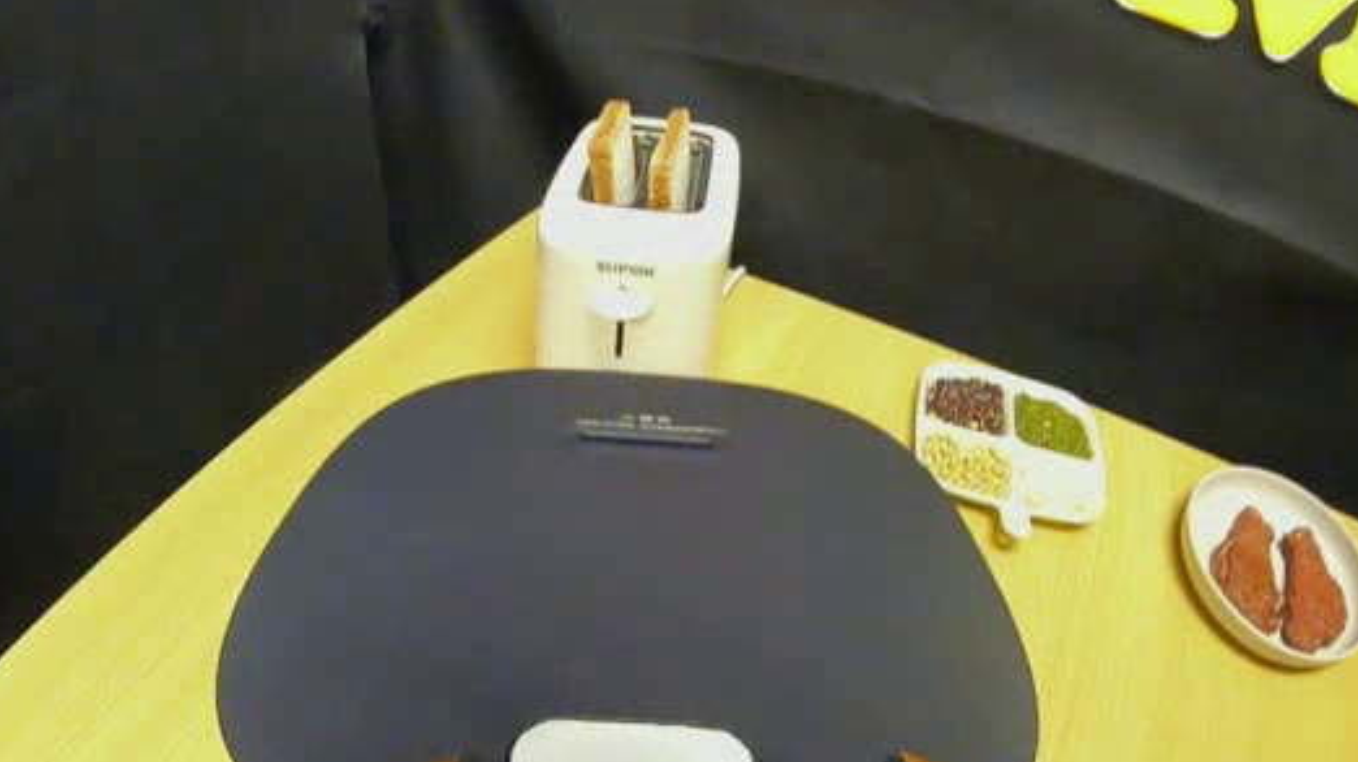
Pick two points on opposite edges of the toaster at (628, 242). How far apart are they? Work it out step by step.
Physical size ~ 10.6 cm
Edge pixels: (540, 237), (730, 248)
Size in pixels = sqrt((730 - 540)**2 + (248 - 237)**2) = 190 px
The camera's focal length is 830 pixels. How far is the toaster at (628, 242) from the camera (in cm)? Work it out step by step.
Distance = focal length * physical size / size in pixels = 830 * 10.6 / 190 = 46.3 cm
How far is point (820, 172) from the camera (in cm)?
71.2
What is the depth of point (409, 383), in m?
0.532
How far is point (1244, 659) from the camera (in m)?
0.459
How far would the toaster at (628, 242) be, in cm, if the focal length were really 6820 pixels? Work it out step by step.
Distance = focal length * physical size / size in pixels = 6820 * 10.6 / 190 = 380.5 cm
